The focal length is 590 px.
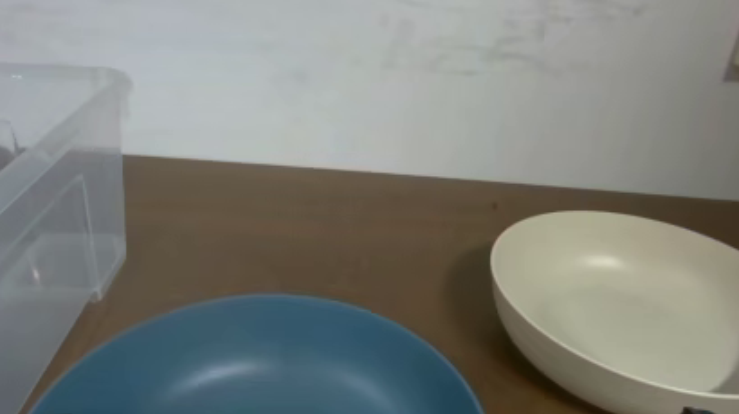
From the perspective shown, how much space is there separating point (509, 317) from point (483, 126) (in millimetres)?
291

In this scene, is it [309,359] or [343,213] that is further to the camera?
[343,213]

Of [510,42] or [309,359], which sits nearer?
[309,359]

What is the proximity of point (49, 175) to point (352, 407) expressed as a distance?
0.670 ft

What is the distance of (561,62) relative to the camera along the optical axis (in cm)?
56.8

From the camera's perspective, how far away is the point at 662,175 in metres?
0.615

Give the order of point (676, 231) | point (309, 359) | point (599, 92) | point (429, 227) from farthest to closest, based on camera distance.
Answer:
point (599, 92) → point (429, 227) → point (676, 231) → point (309, 359)

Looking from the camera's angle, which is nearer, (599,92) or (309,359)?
(309,359)

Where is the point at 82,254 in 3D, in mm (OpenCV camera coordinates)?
(-185, 31, 373)

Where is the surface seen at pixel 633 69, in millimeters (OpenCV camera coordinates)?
(253, -132, 566)

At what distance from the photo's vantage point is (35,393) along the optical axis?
1.059 feet

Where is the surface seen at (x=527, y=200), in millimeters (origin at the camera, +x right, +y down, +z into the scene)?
(161, -6, 599)

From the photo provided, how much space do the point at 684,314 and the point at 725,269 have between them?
0.043 m

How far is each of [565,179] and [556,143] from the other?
43 millimetres

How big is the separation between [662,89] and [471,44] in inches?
7.59

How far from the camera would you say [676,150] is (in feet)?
1.972

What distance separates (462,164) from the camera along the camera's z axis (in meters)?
0.623

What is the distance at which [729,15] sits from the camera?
1.767 feet

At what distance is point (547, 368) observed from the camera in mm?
341

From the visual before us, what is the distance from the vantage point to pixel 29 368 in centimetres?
31.7

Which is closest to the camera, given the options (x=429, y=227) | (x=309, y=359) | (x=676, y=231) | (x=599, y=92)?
(x=309, y=359)

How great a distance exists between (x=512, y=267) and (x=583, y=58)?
0.258 metres

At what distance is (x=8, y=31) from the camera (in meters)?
0.583
